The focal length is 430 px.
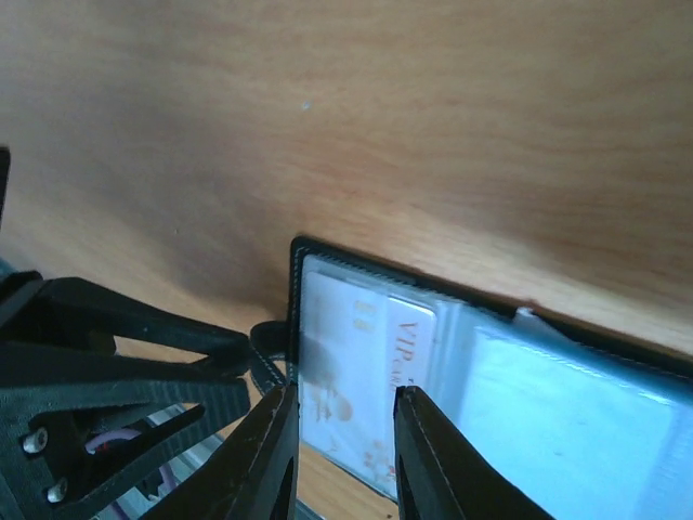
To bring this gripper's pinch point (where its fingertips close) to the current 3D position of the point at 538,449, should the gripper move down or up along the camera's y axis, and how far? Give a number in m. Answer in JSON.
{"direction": "down", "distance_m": 0.022}

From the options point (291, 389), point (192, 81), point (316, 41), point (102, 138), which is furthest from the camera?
point (102, 138)

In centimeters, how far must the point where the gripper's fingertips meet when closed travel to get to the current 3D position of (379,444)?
8.5

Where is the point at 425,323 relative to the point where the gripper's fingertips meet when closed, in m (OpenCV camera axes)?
(0.026, -0.012, 0.046)

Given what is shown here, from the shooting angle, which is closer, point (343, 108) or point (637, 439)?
point (637, 439)

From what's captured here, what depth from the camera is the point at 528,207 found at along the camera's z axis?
0.390 feet

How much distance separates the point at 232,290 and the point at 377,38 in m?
0.14

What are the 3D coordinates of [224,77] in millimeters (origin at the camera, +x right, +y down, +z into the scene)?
(-49, -75, 176)

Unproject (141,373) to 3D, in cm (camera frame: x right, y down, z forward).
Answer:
(-6.4, 3.7, 13.4)

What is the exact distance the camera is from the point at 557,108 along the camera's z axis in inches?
4.26

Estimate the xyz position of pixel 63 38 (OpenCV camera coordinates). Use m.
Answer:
(-0.165, -0.128, 0.248)

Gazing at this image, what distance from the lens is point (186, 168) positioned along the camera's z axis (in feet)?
0.69

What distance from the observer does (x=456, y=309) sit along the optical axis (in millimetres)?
133

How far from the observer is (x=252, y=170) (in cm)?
18.1

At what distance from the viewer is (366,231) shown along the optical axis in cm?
15.4

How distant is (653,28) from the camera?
0.09 meters

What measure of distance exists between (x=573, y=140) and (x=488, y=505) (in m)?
0.09

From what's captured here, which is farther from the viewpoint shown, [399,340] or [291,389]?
[399,340]

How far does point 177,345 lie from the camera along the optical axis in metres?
0.17

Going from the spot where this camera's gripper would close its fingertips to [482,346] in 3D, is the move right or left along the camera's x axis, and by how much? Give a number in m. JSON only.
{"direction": "right", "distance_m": 0.041}

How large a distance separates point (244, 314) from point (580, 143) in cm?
16.3

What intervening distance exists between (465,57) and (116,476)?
170 mm

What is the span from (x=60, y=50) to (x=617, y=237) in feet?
1.01

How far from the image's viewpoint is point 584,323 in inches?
4.65

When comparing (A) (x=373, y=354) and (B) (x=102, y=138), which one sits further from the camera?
(B) (x=102, y=138)

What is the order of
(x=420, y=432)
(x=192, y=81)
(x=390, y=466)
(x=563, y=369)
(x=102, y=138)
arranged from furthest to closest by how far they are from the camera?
(x=102, y=138) → (x=192, y=81) → (x=390, y=466) → (x=563, y=369) → (x=420, y=432)

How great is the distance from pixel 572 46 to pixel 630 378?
0.08m
